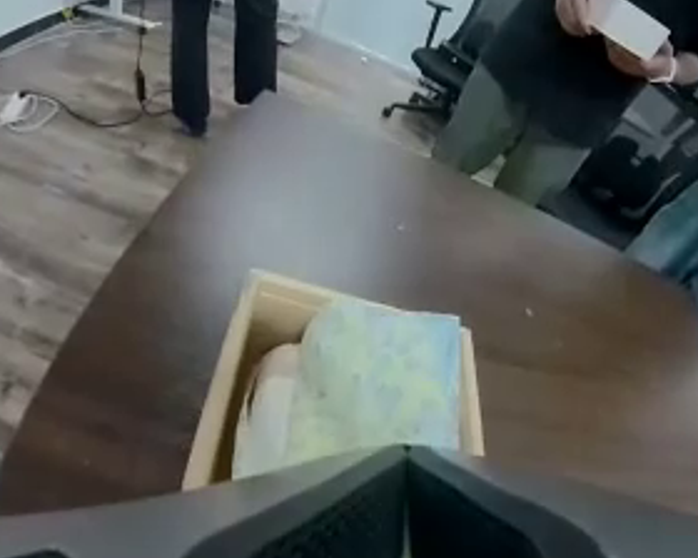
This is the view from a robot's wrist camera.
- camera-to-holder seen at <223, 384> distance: 15.1 cm
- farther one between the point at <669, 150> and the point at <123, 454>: The point at <669, 150>
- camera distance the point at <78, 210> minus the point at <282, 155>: 79.9 cm
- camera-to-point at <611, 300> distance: 41.3 cm
